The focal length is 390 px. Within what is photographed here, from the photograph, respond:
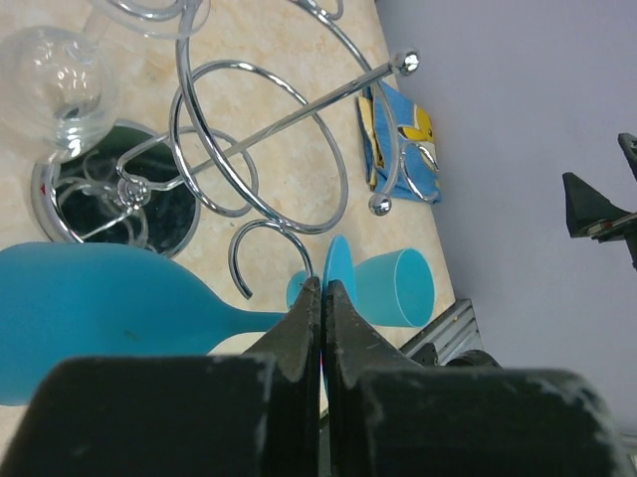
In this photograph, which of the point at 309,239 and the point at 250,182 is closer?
the point at 250,182

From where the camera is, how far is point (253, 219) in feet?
1.576

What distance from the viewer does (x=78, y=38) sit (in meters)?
0.223

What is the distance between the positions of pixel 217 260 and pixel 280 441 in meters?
0.405

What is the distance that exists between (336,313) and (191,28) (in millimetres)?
149

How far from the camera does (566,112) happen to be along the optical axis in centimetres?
69.5

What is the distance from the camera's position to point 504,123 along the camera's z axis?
2.511ft

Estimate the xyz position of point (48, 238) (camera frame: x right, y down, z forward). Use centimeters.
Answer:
(-22.9, 0.0, 32.0)

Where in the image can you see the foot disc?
(339, 267)

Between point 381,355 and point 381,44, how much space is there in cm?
85.4

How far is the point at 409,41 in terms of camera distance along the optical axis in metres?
0.854

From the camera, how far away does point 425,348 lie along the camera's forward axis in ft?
2.315

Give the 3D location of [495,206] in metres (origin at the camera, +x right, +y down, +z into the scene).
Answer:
(0.357, -0.069, 0.806)

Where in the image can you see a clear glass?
(61,89)

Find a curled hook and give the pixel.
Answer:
(233, 251)

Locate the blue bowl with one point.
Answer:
[100,317]

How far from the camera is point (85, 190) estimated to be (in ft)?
1.098

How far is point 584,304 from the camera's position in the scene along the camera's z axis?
734 mm

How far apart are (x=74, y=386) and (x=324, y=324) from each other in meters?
0.076

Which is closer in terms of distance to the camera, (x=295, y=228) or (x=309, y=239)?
(x=295, y=228)

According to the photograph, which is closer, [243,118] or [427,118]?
[243,118]
